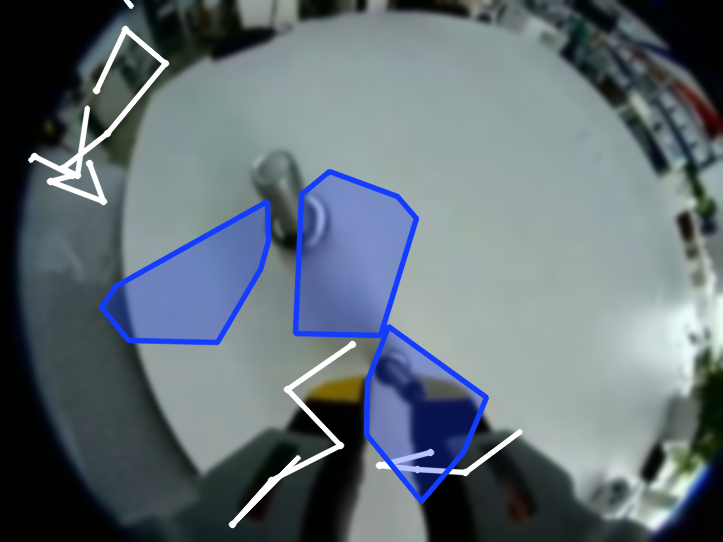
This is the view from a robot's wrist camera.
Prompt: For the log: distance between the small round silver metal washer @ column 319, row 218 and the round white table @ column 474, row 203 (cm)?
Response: 11.0 centimetres

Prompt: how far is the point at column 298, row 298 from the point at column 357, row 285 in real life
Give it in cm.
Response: 3.6 centimetres

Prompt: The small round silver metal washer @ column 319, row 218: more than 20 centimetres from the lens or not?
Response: no

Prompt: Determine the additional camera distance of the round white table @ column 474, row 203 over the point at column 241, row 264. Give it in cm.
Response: 2.7 centimetres

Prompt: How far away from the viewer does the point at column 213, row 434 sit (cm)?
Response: 10.4 centimetres

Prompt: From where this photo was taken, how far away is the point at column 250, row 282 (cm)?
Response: 13.2 centimetres

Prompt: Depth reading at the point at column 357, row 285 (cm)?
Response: 13.9 centimetres

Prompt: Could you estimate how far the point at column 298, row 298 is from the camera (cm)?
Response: 13.3 centimetres

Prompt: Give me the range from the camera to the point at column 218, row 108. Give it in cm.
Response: 16.5 centimetres

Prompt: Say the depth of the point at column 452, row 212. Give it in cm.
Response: 15.7 centimetres

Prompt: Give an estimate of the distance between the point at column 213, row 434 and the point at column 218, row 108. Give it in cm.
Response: 29.5 centimetres

